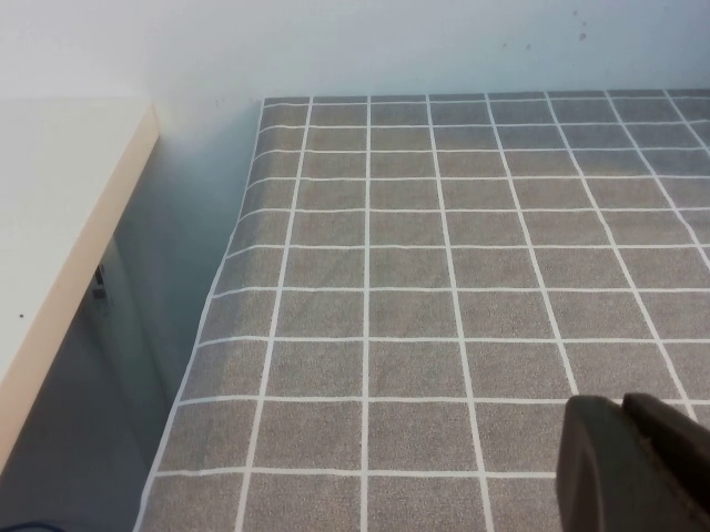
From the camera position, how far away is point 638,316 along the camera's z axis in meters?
0.391

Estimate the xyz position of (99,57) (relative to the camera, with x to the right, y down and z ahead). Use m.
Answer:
(-0.219, -0.190, 0.588)

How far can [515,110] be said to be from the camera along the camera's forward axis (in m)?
0.597

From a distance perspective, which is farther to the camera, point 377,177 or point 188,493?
point 377,177

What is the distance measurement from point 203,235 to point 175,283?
0.251 feet

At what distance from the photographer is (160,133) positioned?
24.94 inches

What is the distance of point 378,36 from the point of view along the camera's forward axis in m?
0.575

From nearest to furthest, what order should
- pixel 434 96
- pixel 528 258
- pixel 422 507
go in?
pixel 422 507 < pixel 528 258 < pixel 434 96

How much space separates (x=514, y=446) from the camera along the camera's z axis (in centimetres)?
31.7

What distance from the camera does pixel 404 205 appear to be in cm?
48.7

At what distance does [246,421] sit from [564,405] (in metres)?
0.158

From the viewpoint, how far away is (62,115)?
588 mm

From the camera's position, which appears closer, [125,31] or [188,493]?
[188,493]

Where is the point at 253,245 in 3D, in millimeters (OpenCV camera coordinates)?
(-65, -19, 447)

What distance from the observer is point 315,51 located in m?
0.584

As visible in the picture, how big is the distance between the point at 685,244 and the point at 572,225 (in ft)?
0.233

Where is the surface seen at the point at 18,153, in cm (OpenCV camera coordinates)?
(-26.3, -9.6, 53.5)

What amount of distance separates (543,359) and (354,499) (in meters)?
0.133

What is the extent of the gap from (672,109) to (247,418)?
470 millimetres

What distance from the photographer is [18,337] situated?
366 millimetres

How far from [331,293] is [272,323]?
0.043m

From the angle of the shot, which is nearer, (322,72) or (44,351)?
(44,351)

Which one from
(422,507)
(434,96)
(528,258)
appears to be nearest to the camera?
(422,507)
